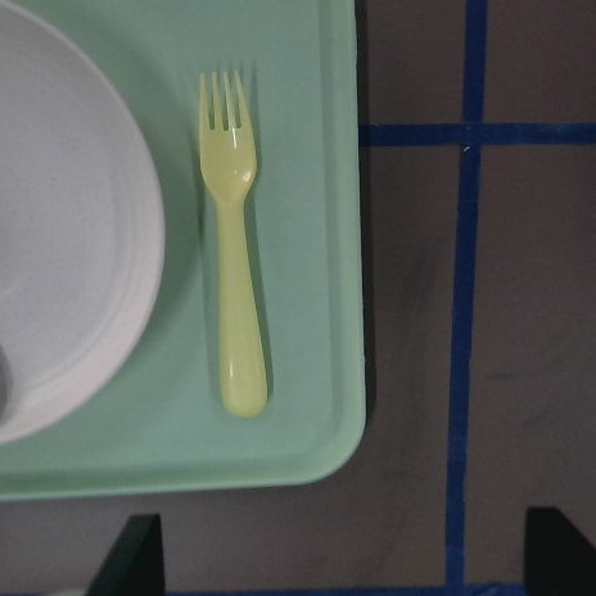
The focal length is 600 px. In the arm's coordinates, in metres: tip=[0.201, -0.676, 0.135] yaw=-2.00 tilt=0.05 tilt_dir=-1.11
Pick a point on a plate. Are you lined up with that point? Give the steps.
Plate: at (59, 193)
Spot straight below the gripper: (314, 411)
Gap right in the picture ≈ -0.113 m
Gap up in the picture ≈ 0.105 m
Picture right, in the arm's axes = (cos(yaw), sin(yaw)) = (cos(-2.00), sin(-2.00)) = (-0.416, -0.909)
Picture up, in the arm's axes = (-sin(yaw), cos(yaw)) = (0.909, -0.416)
Move = gap right × picture right + gap up × picture up = -0.113 × (-0.416, -0.909) + 0.105 × (0.909, -0.416) = (0.142, 0.059) m
Goal = tip + move = (0.201, -0.676) + (0.142, 0.059) = (0.343, -0.617) m
Distance to move = √(0.142² + 0.059²) = 0.154 m
Lined up (within 0.02 m)? 0.154 ≥ 0.02, so no
